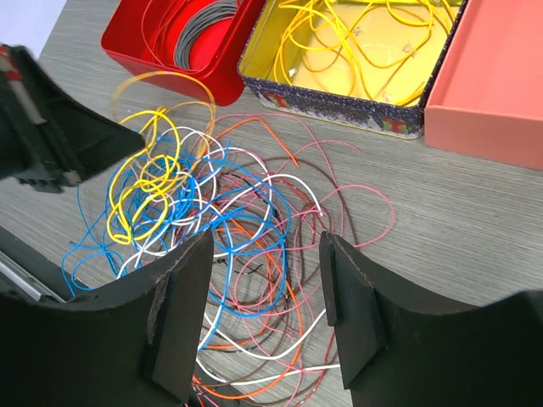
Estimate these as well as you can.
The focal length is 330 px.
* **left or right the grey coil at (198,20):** left
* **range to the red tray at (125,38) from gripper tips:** 15.6 inches
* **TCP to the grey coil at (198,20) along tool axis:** 13.7 inches
